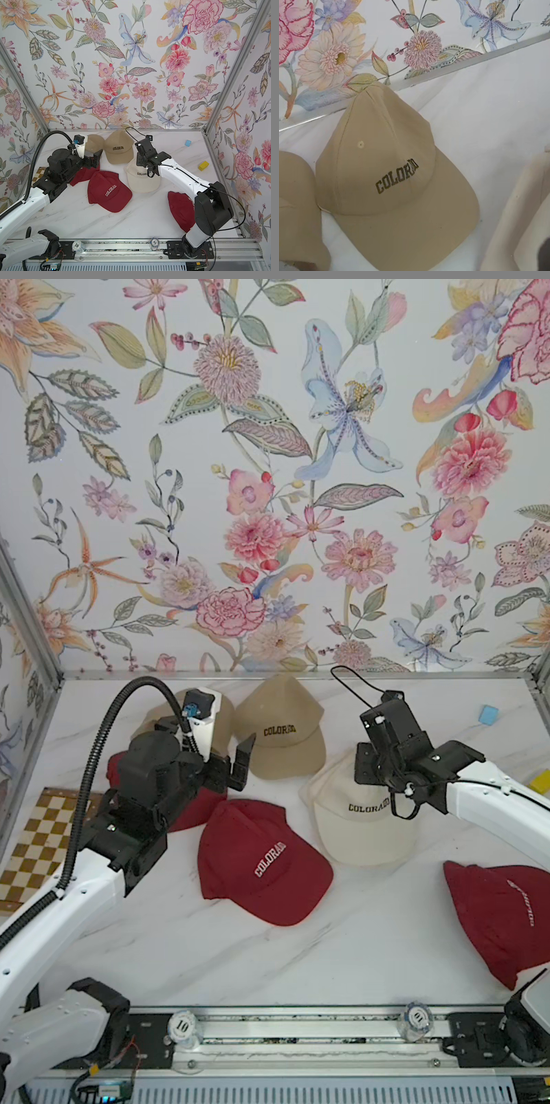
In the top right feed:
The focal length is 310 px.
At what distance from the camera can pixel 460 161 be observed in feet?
1.581

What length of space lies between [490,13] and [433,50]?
15.4 centimetres

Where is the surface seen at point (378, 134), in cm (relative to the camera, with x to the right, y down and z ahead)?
(-4.6, -0.4, 38.2)

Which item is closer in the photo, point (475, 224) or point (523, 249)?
point (523, 249)

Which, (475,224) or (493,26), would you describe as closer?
(475,224)

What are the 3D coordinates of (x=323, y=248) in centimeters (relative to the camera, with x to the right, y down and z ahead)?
(-10.7, 11.9, 37.4)

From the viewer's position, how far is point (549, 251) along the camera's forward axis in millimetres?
101

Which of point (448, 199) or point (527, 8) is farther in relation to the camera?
point (527, 8)

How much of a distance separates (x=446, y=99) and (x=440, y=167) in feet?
0.509

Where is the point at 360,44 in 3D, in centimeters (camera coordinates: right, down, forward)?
(-9.9, -15.7, 54.3)

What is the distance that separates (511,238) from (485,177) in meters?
0.108

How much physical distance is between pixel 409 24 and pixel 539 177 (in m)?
0.354

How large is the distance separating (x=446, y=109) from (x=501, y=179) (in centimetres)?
15.1

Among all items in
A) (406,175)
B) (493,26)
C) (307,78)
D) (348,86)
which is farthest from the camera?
(493,26)

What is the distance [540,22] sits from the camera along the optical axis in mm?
753

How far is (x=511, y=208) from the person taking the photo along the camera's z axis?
14.85 inches

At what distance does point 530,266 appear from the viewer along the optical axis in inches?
12.50

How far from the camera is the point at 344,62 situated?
0.548 meters

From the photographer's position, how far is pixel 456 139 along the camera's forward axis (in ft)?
1.673

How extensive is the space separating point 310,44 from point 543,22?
570 millimetres

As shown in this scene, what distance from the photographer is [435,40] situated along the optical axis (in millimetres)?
631

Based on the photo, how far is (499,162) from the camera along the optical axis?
48.5cm

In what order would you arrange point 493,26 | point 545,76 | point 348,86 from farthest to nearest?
point 493,26, point 545,76, point 348,86
